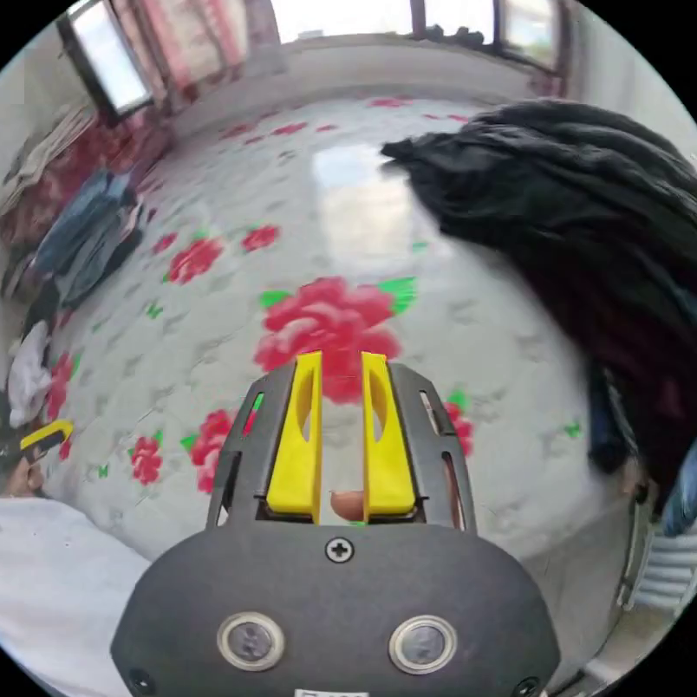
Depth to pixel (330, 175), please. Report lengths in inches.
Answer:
roughly 23.5 inches
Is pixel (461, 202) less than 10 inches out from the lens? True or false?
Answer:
false
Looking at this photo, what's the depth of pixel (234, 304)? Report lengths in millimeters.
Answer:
roughly 427 millimeters
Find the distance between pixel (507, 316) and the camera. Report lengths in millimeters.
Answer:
roughly 359 millimeters
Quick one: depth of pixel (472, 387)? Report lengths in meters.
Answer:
roughly 0.319 meters
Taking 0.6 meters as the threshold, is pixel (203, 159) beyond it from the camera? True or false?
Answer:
true
